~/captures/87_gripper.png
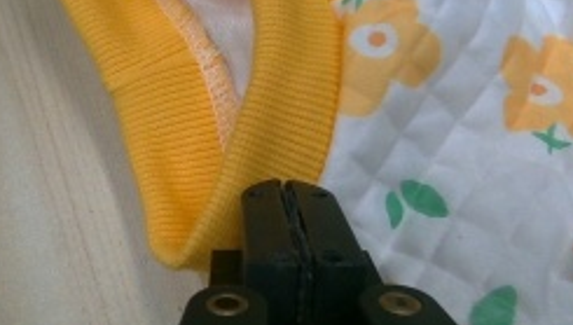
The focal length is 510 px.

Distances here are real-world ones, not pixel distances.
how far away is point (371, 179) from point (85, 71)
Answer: Somewhere around 0.094 metres.
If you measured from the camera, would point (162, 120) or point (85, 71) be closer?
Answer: Point (162, 120) is nearer the lens.
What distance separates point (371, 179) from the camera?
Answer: Roughly 0.108 metres.
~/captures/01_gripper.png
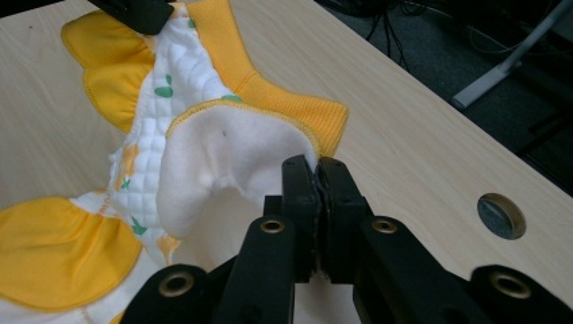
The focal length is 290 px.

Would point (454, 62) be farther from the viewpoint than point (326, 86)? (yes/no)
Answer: Yes
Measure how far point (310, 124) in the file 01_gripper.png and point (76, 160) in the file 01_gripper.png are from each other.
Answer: The distance is about 0.275 metres.
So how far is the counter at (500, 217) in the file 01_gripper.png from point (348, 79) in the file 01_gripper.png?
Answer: Best guess: 0.226 metres.
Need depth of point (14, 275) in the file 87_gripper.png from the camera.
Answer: Close to 0.125 metres.
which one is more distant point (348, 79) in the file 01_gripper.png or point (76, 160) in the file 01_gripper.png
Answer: Looks like point (348, 79) in the file 01_gripper.png.
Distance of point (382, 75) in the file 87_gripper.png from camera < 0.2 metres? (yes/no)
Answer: Yes
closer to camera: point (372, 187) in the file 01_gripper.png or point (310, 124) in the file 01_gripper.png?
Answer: Point (310, 124) in the file 01_gripper.png is closest.
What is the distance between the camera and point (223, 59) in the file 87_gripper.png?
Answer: It's 0.121 metres away.
